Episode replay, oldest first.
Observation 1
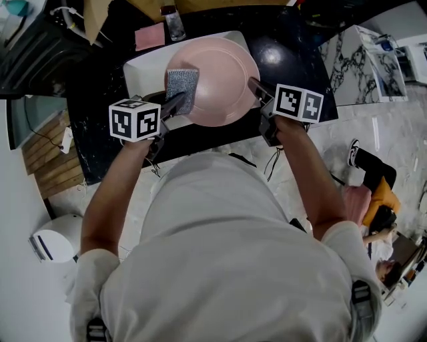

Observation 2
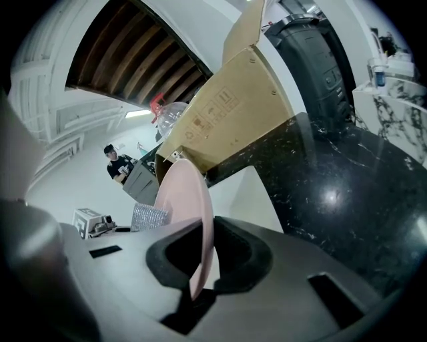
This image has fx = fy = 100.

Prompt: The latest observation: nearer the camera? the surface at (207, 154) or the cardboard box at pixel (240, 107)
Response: cardboard box at pixel (240, 107)

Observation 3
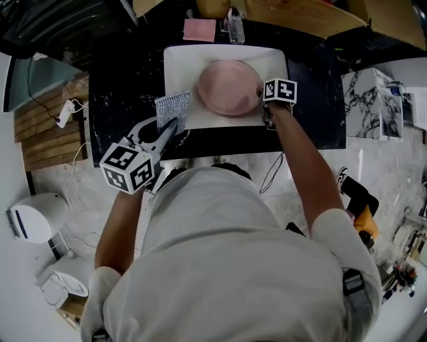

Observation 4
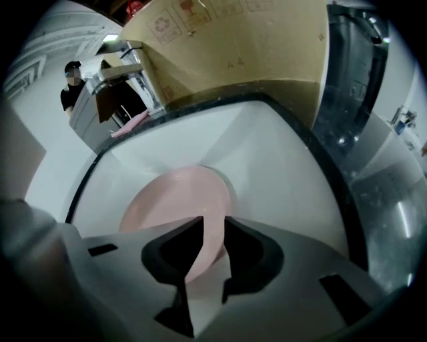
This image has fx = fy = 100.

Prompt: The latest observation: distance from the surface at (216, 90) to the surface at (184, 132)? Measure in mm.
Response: 115

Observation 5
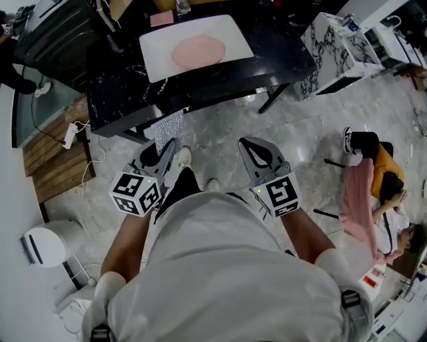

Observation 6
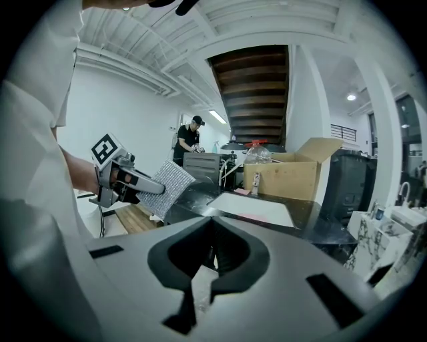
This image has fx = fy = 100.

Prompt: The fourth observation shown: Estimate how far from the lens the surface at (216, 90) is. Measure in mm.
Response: 184

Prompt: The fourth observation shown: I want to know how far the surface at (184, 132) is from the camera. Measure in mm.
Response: 188

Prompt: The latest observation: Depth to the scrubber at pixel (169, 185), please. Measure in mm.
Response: 228

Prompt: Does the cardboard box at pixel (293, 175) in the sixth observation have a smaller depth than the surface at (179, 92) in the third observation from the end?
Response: no

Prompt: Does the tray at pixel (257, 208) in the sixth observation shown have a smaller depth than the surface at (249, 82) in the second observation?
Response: no

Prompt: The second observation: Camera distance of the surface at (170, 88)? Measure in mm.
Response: 1532

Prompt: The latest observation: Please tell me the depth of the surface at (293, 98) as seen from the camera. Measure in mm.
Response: 1399

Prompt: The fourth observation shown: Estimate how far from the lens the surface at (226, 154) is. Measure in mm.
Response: 213

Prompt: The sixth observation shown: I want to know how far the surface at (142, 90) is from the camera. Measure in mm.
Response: 1569

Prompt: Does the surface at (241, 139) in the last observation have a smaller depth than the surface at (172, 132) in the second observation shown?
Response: no

